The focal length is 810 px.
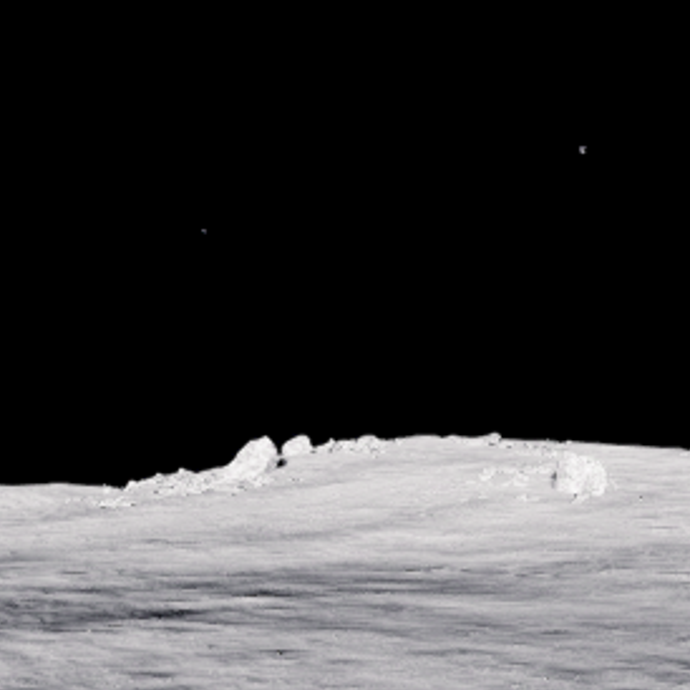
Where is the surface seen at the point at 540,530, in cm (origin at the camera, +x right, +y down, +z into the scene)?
(828, 799, 3262)

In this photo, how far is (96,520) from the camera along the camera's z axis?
1779 inches

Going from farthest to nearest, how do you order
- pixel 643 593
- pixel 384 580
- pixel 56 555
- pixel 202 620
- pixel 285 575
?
pixel 56 555 → pixel 285 575 → pixel 384 580 → pixel 643 593 → pixel 202 620

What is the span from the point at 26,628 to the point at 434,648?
7056 mm

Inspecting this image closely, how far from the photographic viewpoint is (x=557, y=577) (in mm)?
20457

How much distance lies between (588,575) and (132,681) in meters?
14.8

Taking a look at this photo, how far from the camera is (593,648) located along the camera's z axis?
11155mm

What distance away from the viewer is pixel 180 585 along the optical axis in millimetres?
20943

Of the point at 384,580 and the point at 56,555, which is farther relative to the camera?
the point at 56,555

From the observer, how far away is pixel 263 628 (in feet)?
43.8

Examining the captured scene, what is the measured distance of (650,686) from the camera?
8.82 metres

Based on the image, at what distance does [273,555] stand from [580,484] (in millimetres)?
19355

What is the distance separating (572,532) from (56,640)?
23.7 m

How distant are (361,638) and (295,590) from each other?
7134 mm

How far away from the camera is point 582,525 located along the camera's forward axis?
3328cm

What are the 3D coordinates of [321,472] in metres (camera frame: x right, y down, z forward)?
(-1.47, 8.93, 53.95)

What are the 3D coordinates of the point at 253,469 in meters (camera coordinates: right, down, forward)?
(-6.09, 9.00, 55.73)

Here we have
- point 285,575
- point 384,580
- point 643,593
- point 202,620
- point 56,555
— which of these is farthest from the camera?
point 56,555

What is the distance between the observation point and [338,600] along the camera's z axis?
17082mm

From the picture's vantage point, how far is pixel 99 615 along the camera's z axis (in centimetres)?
1521

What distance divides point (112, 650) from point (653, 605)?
416 inches

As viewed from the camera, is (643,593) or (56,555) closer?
(643,593)
